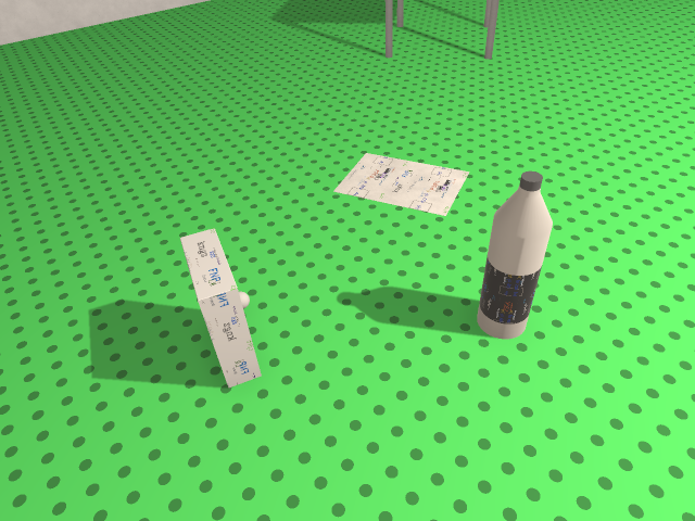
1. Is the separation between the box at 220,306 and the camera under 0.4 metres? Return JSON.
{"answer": false}
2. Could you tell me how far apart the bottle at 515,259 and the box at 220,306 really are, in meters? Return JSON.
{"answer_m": 0.45}
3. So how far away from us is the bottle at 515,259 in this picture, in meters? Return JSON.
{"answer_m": 0.79}
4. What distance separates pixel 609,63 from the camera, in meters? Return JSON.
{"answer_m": 1.83}
